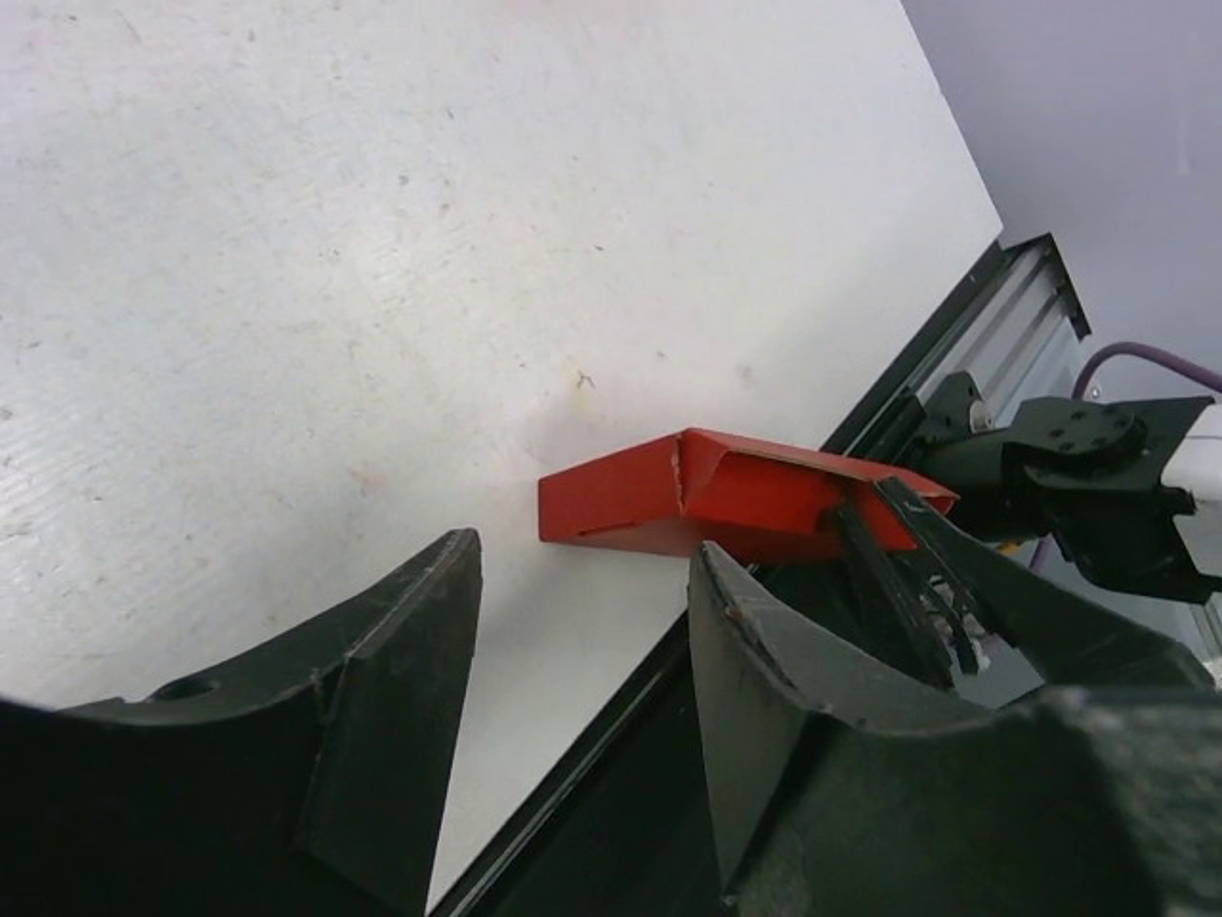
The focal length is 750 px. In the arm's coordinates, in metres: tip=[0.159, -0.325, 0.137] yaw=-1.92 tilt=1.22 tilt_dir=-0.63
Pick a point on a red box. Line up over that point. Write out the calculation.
Red box: at (669, 495)
Where the gripper would land: (368, 589)
Error right in the image ≈ 0.065 m
Error up in the image ≈ 0.029 m
Image right, in the arm's axes = (cos(yaw), sin(yaw)) = (cos(-1.92), sin(-1.92)) = (-0.342, -0.940)
Image up, in the arm's axes = (-sin(yaw), cos(yaw)) = (0.940, -0.342)
Move = error right × image right + error up × image up = 0.065 × (-0.342, -0.940) + 0.029 × (0.940, -0.342) = (0.005, -0.071) m
Goal = tip + move = (0.159, -0.325) + (0.005, -0.071) = (0.164, -0.396) m
Length of the move = √(0.005² + (-0.071)²) = 0.071 m
Already lined up (within 0.02 m)? 0.071 ≥ 0.02, so no
